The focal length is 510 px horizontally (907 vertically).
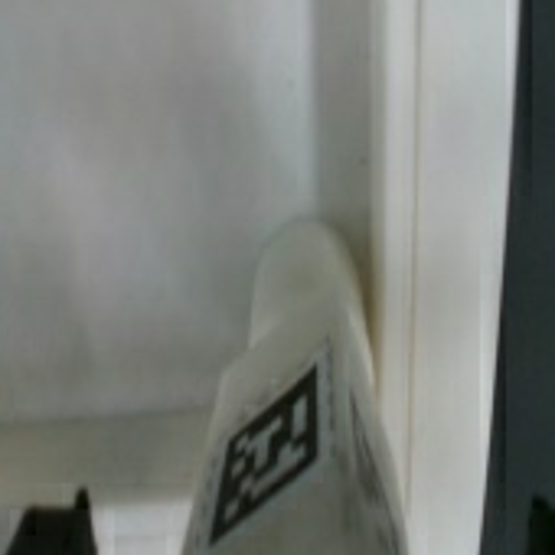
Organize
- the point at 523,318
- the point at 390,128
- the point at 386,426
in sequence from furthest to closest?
the point at 523,318, the point at 386,426, the point at 390,128

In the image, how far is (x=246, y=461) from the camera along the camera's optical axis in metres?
0.093

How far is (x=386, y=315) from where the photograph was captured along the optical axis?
127 mm

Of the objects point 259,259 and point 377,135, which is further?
point 259,259

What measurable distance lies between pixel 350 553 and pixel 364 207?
0.296ft

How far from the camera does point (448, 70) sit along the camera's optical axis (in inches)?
4.42

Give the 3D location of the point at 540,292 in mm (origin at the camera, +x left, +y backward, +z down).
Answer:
(-80, -157, 2)

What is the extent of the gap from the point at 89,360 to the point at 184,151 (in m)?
0.050

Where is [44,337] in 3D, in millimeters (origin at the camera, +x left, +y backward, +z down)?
(72, -159, 10)

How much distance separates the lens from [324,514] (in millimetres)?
71

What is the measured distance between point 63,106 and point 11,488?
6.5 cm

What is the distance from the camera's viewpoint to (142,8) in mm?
134

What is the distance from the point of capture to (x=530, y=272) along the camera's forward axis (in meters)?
0.156

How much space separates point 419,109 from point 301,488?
6.0 cm

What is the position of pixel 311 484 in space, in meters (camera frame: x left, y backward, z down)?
(-0.005, -0.077, 0.017)

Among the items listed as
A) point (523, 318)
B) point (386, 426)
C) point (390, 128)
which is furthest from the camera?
point (523, 318)

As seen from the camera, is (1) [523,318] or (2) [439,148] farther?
(1) [523,318]

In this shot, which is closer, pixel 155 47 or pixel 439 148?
pixel 439 148

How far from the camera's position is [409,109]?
0.114 m

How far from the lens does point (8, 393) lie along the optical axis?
16.4 cm

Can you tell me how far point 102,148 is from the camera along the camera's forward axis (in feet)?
0.472
